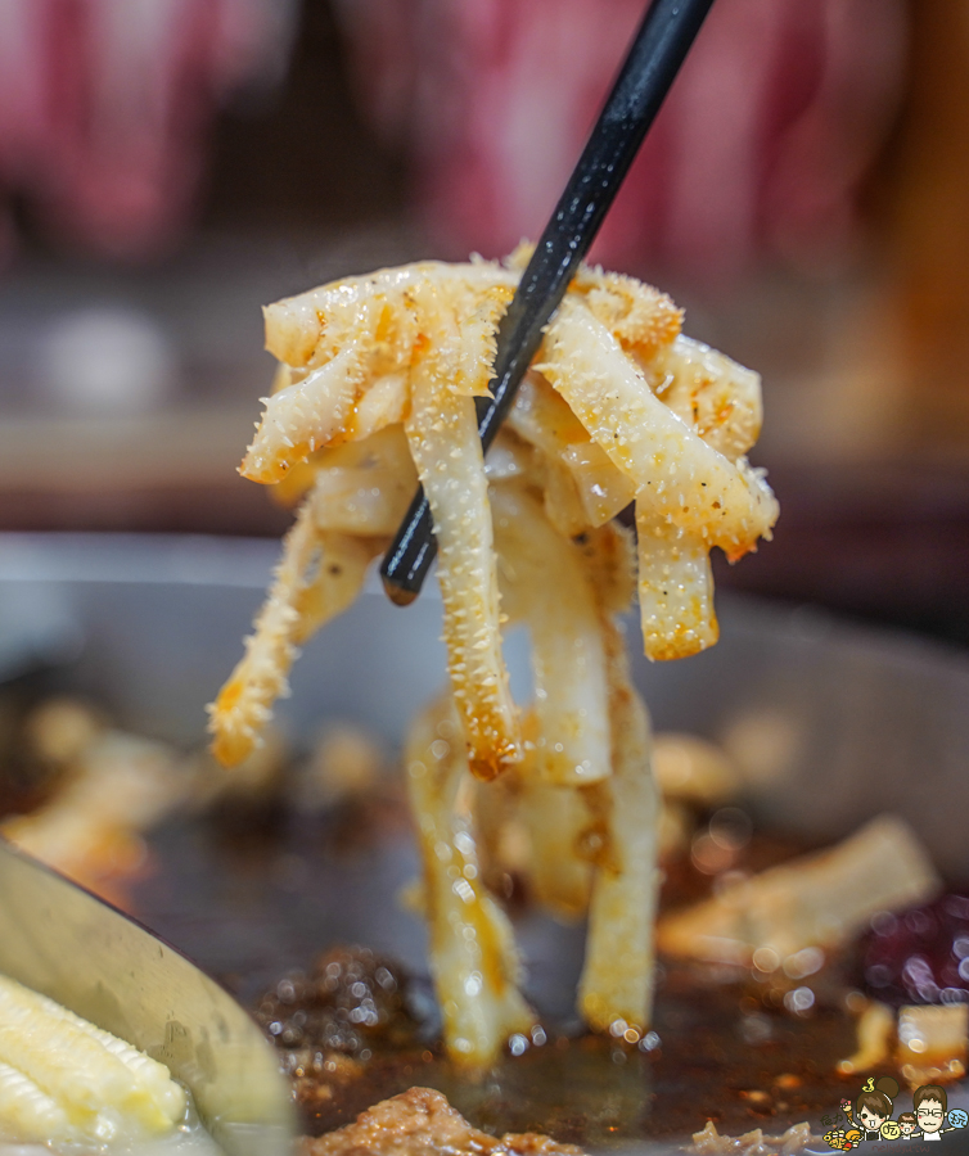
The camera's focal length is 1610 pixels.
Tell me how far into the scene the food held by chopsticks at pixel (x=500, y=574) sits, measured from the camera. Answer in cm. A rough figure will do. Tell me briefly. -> Somewhere near 19 centimeters.
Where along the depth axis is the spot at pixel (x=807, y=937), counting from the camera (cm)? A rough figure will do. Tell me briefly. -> Roughly 23 centimeters.
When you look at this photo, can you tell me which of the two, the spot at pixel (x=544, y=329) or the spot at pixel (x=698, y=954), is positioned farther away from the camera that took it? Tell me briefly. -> The spot at pixel (x=698, y=954) is deeper.
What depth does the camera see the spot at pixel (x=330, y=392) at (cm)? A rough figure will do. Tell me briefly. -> Depth: 17 centimeters.
